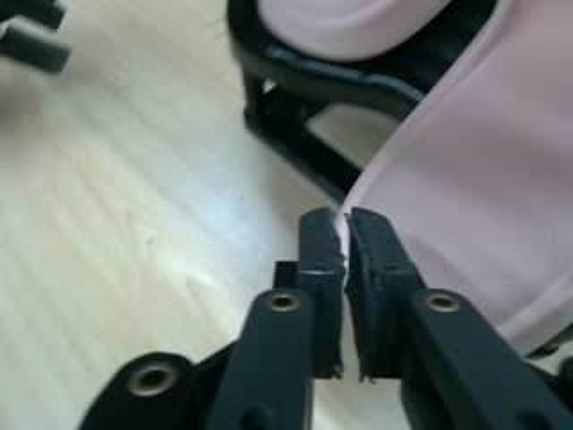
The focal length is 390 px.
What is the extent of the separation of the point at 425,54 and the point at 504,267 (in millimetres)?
113

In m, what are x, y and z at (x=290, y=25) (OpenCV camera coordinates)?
(0.002, -0.087, 0.179)

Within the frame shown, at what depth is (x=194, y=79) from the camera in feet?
1.15

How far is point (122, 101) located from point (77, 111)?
3.7 centimetres

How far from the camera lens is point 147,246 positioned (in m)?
0.27

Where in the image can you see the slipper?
(538, 169)

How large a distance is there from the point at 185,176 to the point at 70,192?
0.08 meters

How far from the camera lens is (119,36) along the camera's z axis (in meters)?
0.39

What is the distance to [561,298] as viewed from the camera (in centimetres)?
11.1

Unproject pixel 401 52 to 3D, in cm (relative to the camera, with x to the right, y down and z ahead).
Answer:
(5.7, -7.9, 18.7)

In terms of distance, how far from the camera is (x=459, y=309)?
0.222ft

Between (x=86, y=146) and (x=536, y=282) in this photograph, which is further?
(x=86, y=146)

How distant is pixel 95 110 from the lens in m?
0.34

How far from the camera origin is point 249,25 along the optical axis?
213 millimetres

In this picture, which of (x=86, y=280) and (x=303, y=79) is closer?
(x=303, y=79)

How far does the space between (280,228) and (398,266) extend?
7.61 inches

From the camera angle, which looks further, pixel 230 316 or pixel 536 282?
pixel 230 316

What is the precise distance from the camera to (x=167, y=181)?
295mm
